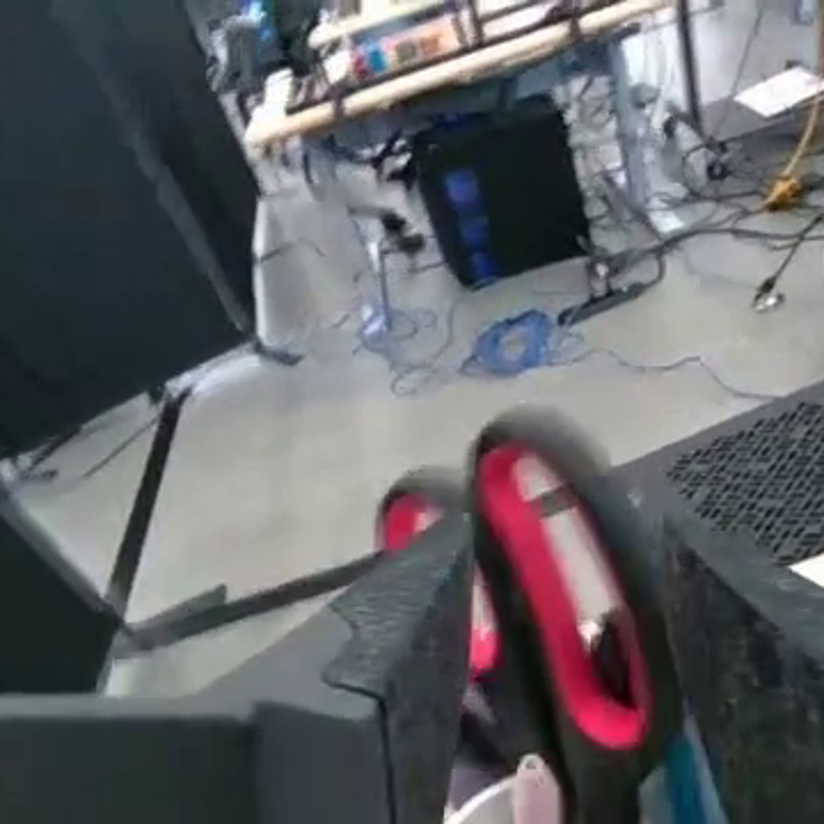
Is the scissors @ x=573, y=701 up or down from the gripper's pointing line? down
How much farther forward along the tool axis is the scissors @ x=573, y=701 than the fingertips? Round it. 2 centimetres
